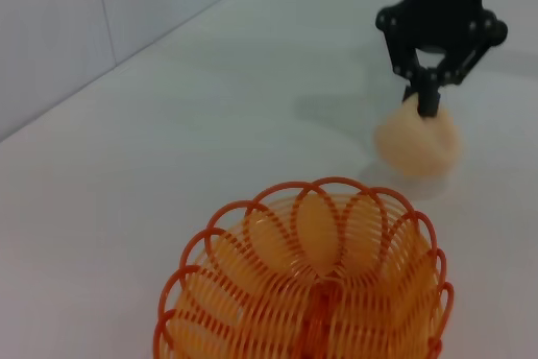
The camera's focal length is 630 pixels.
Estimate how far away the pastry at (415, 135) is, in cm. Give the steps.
Real size ≈ 5.4 cm
Opposite edges: (393, 113), (450, 170)
Apparent size = √((450 − 393)² + (170 − 113)²) = 81 px
Depth = focal length × real size / apparent size = 630 × 5.4 / 81 = 42.0 cm
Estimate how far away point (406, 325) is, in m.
0.334
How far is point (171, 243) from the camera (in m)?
0.414
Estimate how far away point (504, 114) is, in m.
0.540
